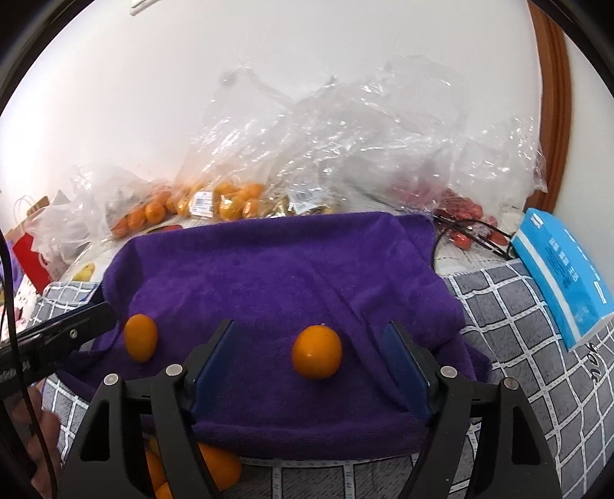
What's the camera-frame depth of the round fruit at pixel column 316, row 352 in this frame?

Relative to the camera, the round fruit at pixel column 316, row 352 sits at a depth of 134 mm.

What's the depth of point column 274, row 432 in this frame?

Relative to the camera, point column 274, row 432 sits at a depth of 93 mm.

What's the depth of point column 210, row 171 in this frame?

Relative to the camera, point column 210, row 171 sits at a depth of 316 mm.

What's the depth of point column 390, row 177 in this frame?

Relative to the camera, point column 390, row 177 sits at a depth of 241 mm.

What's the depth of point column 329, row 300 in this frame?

Relative to the camera, point column 329, row 300 sits at a depth of 191 mm.

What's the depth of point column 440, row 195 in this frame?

Relative to the camera, point column 440, row 195 sits at a depth of 245 mm.

